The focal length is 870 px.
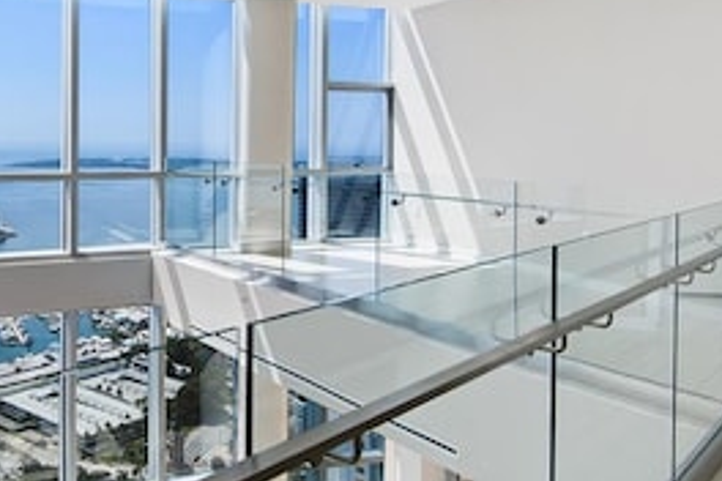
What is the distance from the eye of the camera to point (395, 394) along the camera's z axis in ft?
6.06

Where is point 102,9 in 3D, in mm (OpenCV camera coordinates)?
(-2614, -2354, 8423)

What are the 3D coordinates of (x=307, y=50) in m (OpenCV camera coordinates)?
(-0.64, -2.24, 10.24)

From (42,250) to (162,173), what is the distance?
149 cm

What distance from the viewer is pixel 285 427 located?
1.66 meters

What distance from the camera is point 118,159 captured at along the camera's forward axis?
8706 millimetres

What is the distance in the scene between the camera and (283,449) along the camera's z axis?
61.9 inches

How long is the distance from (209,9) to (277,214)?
8.03 ft

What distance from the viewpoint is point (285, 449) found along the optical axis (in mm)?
1571

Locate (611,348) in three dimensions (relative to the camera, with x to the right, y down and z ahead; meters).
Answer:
(0.91, 0.39, 3.68)

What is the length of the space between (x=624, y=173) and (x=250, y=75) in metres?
3.59

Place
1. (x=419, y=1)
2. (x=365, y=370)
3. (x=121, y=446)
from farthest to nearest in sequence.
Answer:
(x=419, y=1) > (x=121, y=446) > (x=365, y=370)

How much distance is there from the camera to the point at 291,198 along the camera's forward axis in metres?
8.55

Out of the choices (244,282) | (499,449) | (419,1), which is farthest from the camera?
(419,1)

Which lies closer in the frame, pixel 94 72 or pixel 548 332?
pixel 548 332

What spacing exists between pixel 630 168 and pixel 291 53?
3.36m

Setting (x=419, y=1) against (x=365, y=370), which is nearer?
(x=365, y=370)

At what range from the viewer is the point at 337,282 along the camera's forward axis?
768 cm

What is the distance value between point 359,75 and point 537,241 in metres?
3.99

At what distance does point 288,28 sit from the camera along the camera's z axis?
29.4 ft

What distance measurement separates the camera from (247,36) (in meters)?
8.88

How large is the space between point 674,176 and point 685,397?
166 inches

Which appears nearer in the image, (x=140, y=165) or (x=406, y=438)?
(x=406, y=438)
